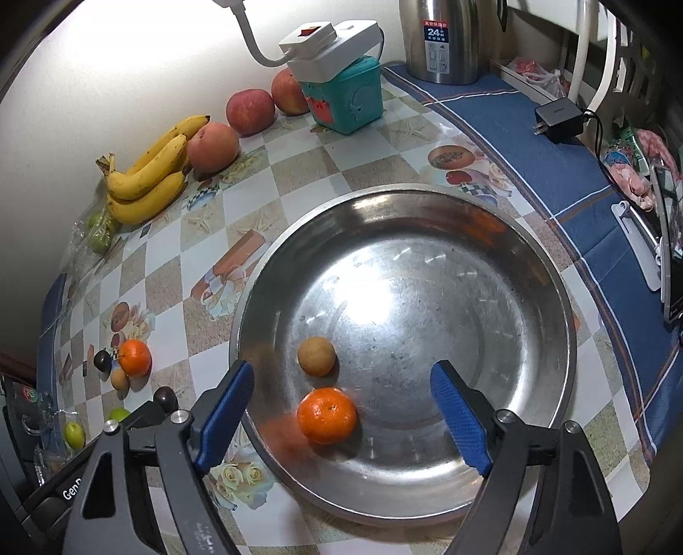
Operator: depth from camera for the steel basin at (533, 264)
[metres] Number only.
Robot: 0.147
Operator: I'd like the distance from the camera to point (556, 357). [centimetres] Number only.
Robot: 12.5
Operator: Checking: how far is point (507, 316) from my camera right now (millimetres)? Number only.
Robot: 164
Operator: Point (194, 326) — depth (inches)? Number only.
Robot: 8.7
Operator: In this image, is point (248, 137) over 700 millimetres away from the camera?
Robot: No.
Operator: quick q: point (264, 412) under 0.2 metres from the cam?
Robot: Yes.
